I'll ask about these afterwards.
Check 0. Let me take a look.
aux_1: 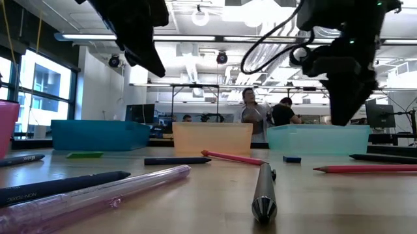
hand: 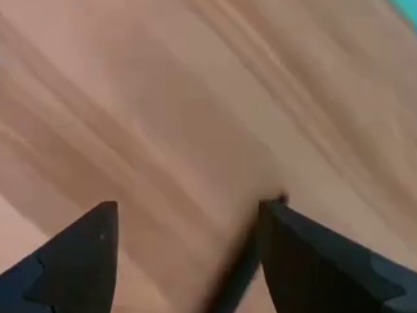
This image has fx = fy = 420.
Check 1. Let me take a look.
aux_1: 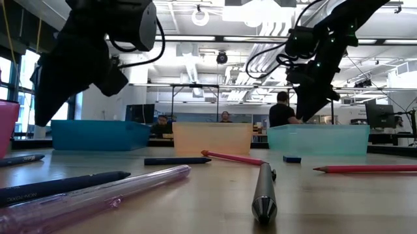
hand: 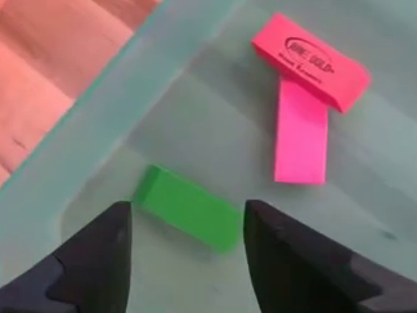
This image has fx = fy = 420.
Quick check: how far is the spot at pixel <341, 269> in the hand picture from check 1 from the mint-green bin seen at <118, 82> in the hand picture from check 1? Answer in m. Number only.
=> 0.143
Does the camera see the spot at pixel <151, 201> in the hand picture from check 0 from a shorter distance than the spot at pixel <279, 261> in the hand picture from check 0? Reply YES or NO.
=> NO.
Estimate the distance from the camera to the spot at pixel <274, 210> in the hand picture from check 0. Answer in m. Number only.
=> 0.101
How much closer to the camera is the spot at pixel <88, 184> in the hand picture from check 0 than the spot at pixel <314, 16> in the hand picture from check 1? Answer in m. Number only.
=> 0.036
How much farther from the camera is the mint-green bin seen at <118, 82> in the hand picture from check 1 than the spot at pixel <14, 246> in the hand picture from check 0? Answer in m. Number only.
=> 0.026
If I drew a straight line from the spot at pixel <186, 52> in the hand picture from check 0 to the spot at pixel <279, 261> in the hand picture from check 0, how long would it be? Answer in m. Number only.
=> 0.098
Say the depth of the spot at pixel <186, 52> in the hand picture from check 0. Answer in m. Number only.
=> 0.164
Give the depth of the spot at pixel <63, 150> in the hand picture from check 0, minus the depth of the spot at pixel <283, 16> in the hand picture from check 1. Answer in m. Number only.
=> -0.030
